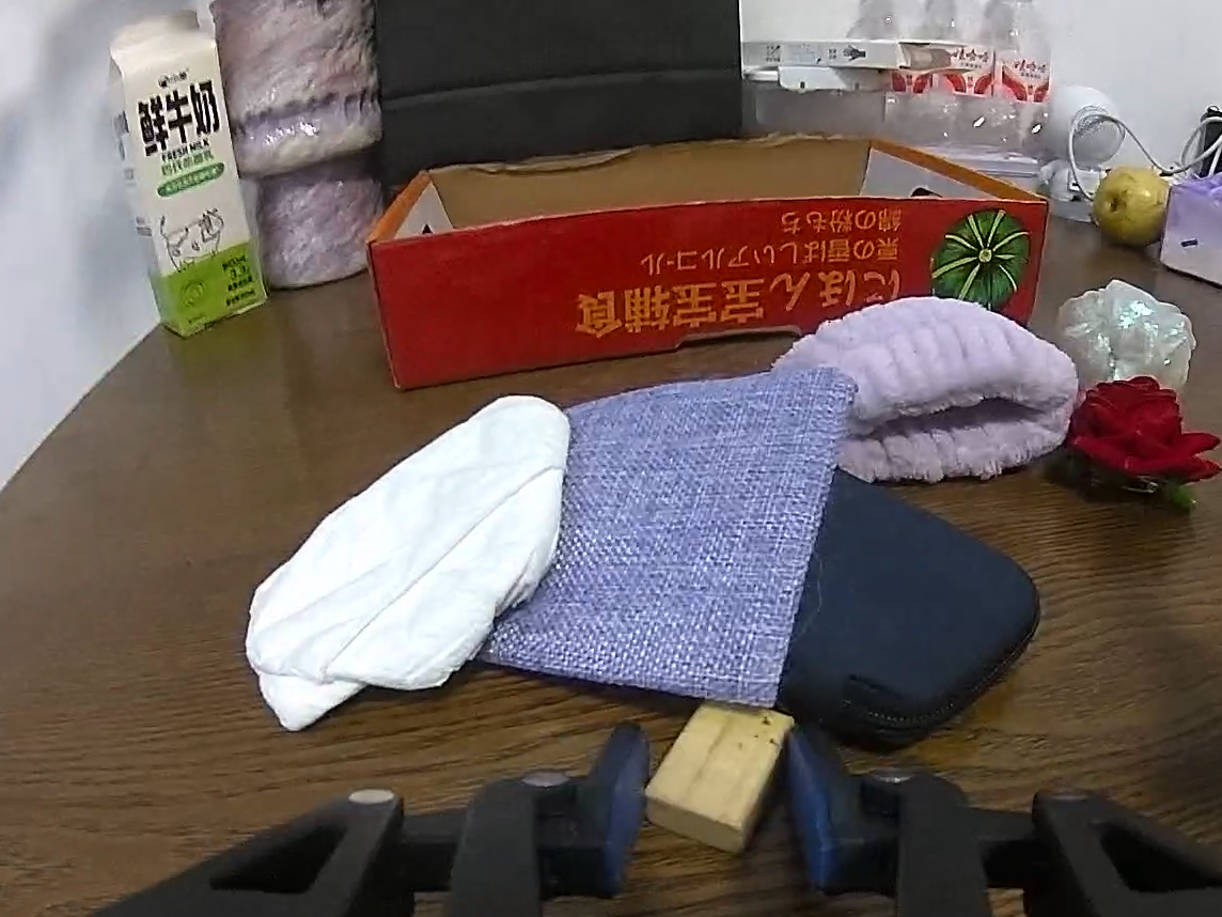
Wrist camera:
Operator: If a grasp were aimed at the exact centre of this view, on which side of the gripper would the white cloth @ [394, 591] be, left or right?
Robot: left
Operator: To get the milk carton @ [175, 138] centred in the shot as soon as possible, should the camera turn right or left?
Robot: left
